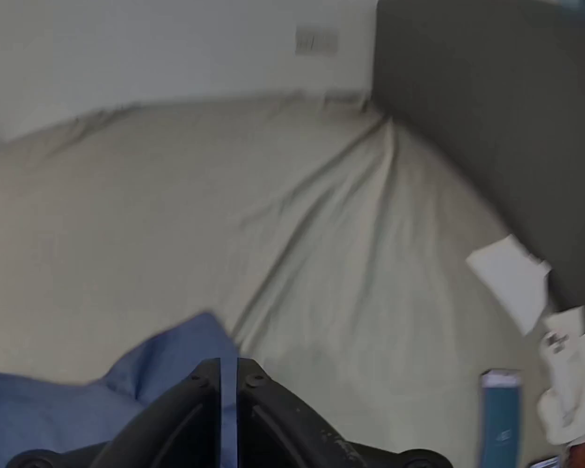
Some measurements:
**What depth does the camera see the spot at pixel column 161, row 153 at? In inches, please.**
Approx. 23.7 in

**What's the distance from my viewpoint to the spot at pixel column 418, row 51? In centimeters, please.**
Approx. 63.9 cm

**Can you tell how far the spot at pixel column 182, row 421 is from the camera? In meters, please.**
Approx. 0.058 m

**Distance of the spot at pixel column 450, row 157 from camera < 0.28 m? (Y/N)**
N

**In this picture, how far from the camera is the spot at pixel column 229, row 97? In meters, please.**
Approx. 1.020 m

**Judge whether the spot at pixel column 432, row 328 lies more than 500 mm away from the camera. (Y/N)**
N

